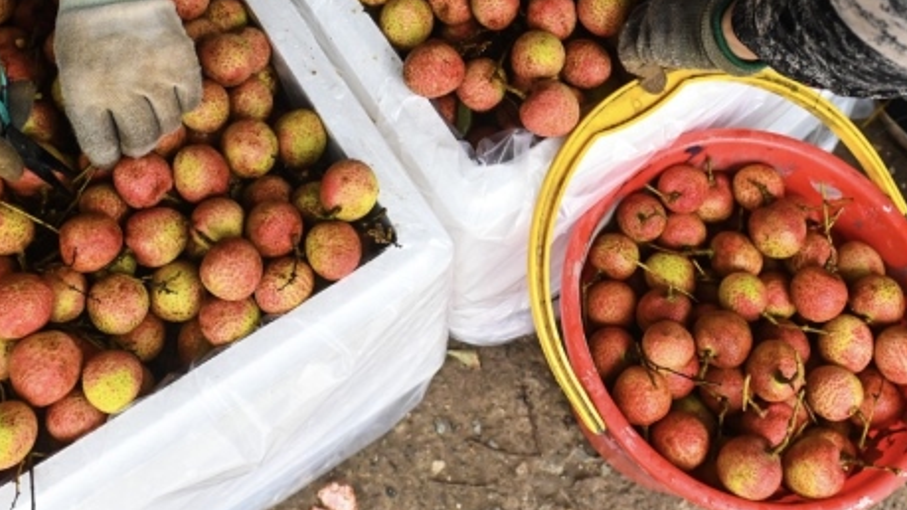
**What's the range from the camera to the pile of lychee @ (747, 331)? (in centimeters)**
86.1 centimeters

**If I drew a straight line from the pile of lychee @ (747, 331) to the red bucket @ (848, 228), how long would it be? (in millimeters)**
123 millimeters

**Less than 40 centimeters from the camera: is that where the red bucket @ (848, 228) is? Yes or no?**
no

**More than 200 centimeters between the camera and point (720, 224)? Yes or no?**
no

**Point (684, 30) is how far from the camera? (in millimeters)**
751 millimeters

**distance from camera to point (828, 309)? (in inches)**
34.2 inches

